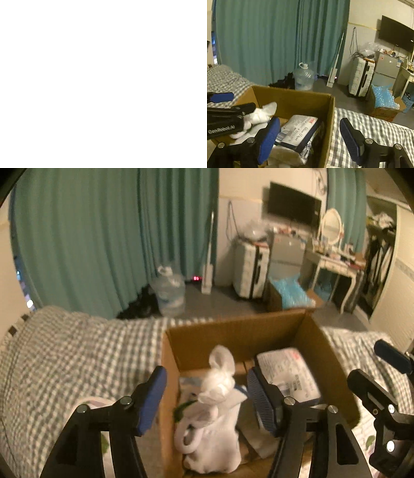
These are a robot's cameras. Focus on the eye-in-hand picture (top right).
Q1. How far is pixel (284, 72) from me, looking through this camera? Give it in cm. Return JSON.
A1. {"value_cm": 192.1}

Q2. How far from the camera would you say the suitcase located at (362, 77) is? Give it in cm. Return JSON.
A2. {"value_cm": 146.7}

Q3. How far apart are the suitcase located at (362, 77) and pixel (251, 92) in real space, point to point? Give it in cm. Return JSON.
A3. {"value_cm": 150.9}

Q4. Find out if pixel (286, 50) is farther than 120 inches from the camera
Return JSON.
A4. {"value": false}

